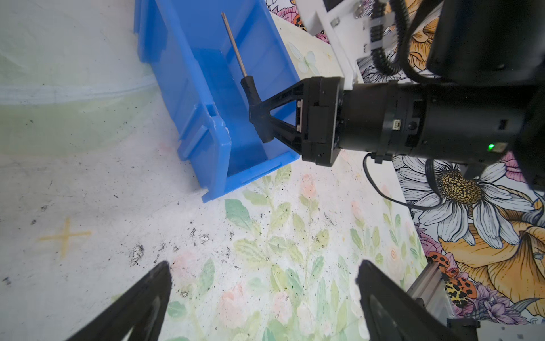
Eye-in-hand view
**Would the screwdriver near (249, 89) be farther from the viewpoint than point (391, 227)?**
no

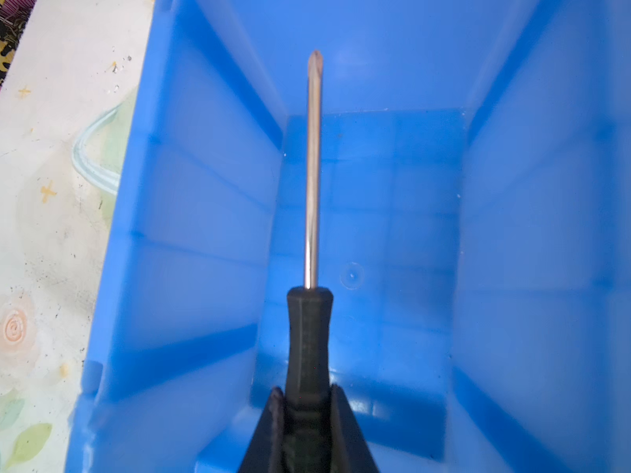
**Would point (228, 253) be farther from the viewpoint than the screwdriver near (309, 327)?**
yes

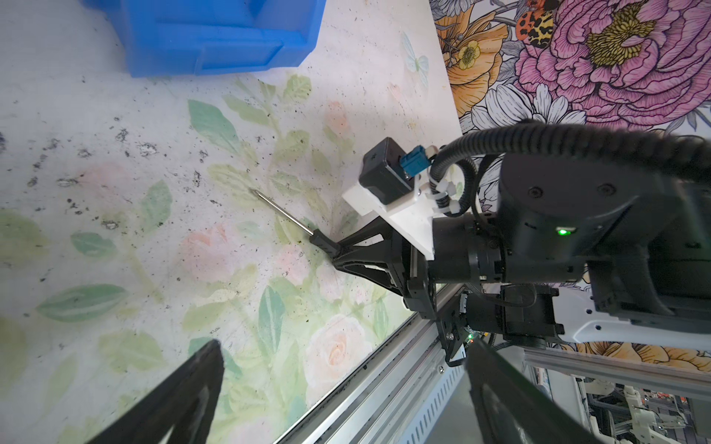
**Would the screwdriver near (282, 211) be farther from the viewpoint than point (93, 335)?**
yes

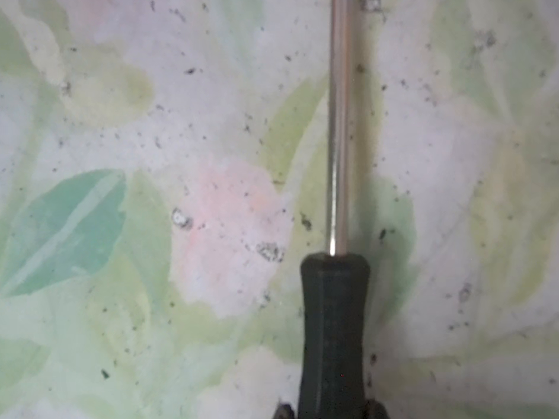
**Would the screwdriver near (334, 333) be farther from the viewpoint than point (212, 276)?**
no

